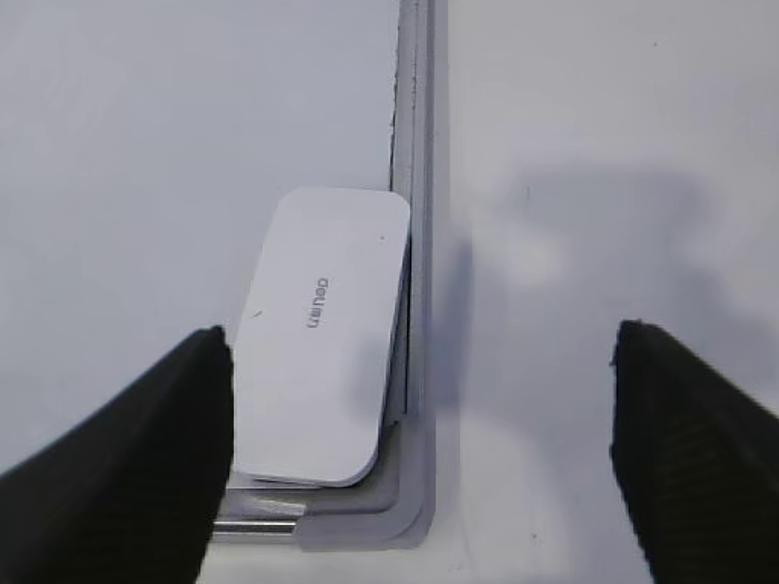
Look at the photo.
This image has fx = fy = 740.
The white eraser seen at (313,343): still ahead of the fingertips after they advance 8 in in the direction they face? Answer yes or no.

No.

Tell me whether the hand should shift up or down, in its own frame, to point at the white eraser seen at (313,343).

Down.

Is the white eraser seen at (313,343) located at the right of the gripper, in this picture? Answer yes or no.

No.

